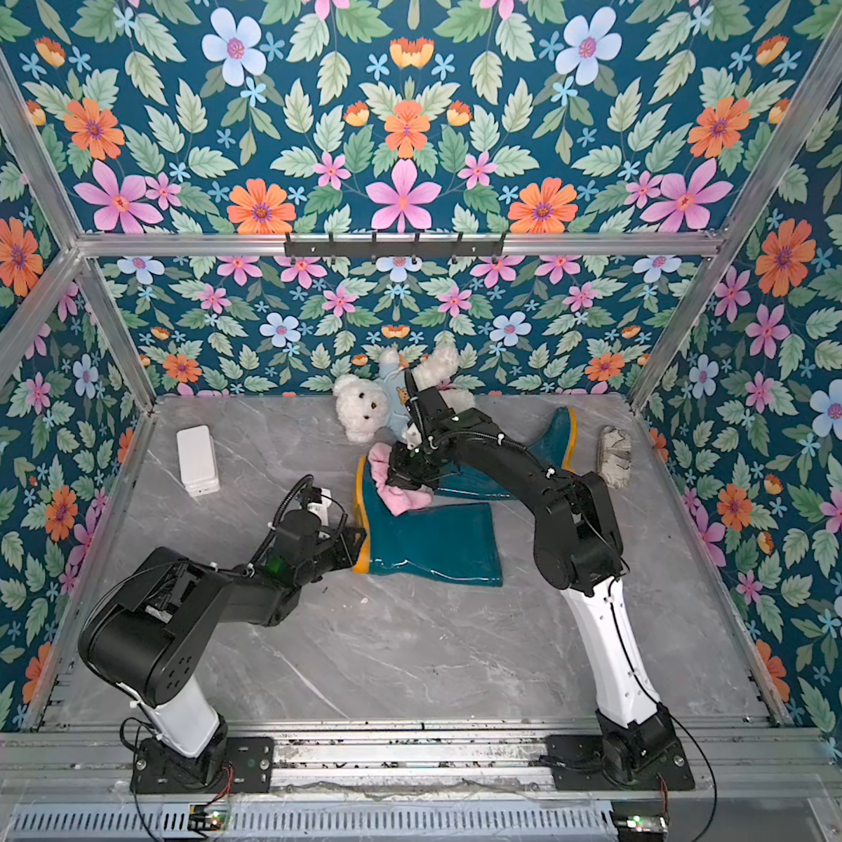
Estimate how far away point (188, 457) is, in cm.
105.7
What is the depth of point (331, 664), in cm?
84.8
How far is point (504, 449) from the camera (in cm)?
71.7
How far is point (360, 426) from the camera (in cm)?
111.2
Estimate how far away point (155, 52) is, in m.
0.731
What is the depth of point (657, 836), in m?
0.701
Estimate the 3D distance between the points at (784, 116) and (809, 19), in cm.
12.3
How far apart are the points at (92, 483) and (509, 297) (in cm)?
94.0
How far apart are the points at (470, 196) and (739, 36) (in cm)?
40.5
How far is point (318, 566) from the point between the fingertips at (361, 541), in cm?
14.8
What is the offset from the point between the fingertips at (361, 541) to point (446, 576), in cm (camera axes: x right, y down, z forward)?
15.2, 5.9, -2.0
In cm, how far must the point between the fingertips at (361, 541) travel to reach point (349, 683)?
23.7
